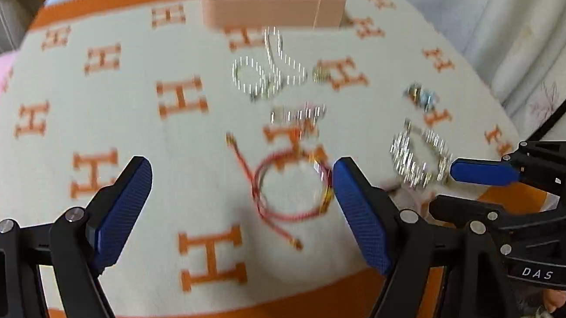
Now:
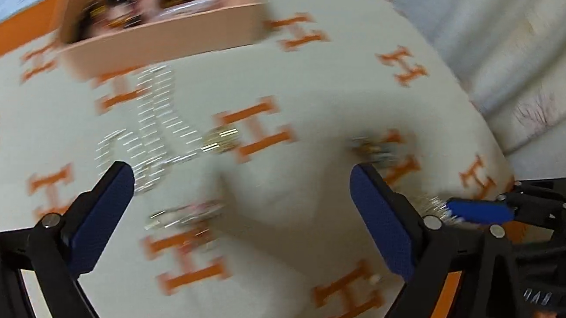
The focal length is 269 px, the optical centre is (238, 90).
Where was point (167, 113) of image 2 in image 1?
[280, 56]
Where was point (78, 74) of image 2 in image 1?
[211, 24]
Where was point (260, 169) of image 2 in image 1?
[346, 95]
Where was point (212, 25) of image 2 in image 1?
[315, 6]
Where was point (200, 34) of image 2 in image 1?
[306, 12]
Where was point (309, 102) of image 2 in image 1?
[375, 65]
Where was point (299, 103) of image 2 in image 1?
[369, 65]
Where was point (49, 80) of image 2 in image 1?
[180, 27]
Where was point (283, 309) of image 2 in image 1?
hidden
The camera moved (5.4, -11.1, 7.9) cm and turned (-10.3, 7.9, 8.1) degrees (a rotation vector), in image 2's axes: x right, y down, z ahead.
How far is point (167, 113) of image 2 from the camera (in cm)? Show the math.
In image 1: (280, 56)
Lens distortion: small
Without the rotation = (280, 56) rotated by (10.3, -7.9, -8.1) degrees = (235, 3)
Shift in y = 3 - 113 = -110 px
Pixels from centre = 3 - 90 = -87 px
Depth = (focal length × move down - pixels from centre × move ahead) / shift = (269 × (-11.1) - (-87) × 7.9) / (-110) = (-2985.9 - (-687.3)) / (-110) = -2298.6 / (-110) = 20.9 cm
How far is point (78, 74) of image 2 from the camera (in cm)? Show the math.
In image 1: (211, 24)
Lens distortion: too large to triangulate
Estimated depth ≈ 21.1 cm
